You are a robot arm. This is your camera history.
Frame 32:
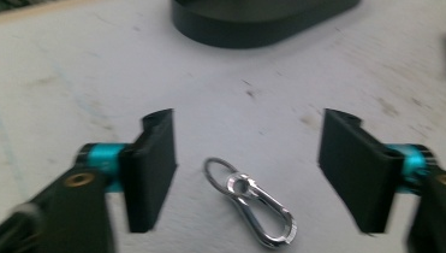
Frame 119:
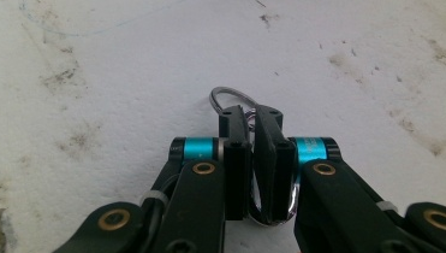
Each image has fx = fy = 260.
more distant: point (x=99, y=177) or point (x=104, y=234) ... Point (x=99, y=177).
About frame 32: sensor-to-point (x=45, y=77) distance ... 227mm.
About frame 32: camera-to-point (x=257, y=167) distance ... 174mm.
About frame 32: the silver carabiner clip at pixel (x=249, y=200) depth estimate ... 158mm.
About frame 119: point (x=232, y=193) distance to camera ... 83mm.
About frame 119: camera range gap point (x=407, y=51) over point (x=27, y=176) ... 58mm.
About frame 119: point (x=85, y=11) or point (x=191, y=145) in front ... Point (x=191, y=145).
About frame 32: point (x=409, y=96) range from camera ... 228mm.
